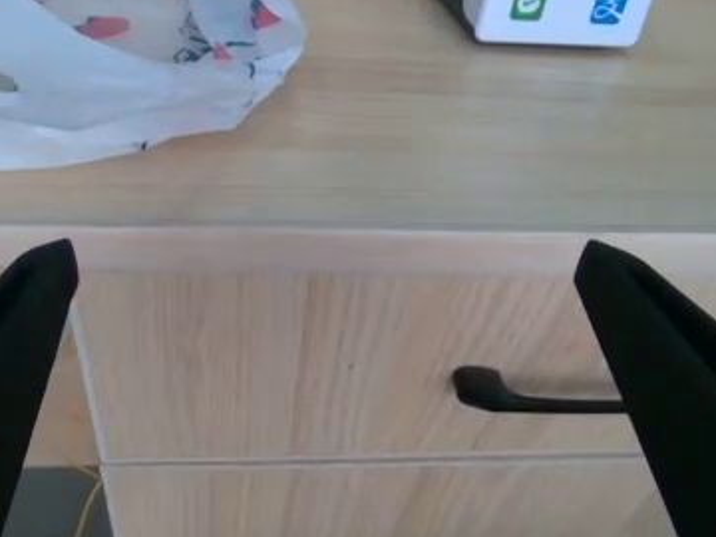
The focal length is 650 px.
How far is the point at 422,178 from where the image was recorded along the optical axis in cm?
25.4

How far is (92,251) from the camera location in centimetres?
20.7

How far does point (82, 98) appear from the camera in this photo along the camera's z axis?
21.8 centimetres

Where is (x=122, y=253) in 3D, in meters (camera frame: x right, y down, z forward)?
(-0.080, -0.005, 0.209)

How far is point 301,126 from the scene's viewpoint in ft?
0.888

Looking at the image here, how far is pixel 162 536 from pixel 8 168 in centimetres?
23.6

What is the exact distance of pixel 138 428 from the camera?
287 millimetres

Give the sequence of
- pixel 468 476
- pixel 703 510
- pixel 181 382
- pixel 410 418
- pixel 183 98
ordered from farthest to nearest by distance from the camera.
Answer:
pixel 468 476 → pixel 410 418 → pixel 181 382 → pixel 183 98 → pixel 703 510

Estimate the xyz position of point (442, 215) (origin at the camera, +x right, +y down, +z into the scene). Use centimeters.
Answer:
(2.8, -1.8, 23.6)

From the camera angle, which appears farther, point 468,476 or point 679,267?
point 468,476

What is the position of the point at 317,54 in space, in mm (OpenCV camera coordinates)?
(-22, -105, 321)

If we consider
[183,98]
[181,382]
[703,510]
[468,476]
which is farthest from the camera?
[468,476]

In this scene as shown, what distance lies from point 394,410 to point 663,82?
22.0 centimetres

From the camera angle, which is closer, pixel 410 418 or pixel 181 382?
pixel 181 382

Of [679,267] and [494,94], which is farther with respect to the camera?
[494,94]

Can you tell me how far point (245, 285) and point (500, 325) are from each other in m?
0.107

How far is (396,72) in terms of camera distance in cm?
32.0

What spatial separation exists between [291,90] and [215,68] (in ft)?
0.159

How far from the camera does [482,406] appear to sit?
289 mm

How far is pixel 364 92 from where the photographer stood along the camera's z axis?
30.0 centimetres

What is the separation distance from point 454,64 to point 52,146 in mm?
205

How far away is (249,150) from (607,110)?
0.577 ft

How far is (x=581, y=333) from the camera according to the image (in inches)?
11.16
